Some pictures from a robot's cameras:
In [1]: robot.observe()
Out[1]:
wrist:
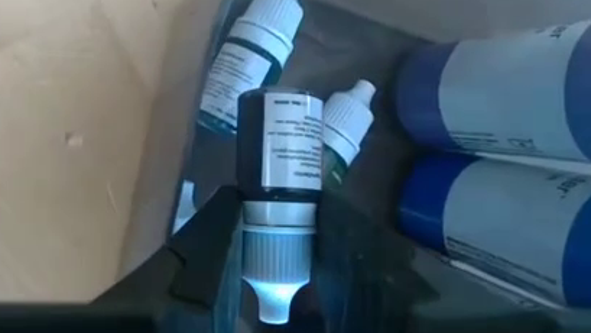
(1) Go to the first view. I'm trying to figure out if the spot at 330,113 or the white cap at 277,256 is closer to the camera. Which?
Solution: white cap at 277,256
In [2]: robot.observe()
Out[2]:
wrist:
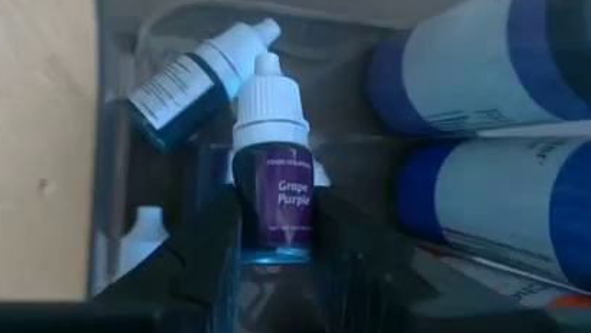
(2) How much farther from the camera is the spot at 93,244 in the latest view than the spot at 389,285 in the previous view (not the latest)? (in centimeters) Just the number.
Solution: 6.7
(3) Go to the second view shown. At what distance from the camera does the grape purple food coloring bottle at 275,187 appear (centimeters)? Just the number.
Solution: 9.4
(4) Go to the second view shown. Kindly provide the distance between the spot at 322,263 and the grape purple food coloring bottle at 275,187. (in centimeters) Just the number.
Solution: 1.8
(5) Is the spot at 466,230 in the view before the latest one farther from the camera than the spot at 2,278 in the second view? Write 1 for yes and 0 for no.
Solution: 1
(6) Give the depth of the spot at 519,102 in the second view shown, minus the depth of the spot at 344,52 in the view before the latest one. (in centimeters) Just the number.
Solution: -4.2
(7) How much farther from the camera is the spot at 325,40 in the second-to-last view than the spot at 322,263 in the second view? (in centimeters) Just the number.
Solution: 5.6
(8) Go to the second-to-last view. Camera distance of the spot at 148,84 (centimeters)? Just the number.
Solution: 12.9
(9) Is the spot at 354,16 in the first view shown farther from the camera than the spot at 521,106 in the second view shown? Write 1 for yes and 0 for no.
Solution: 1
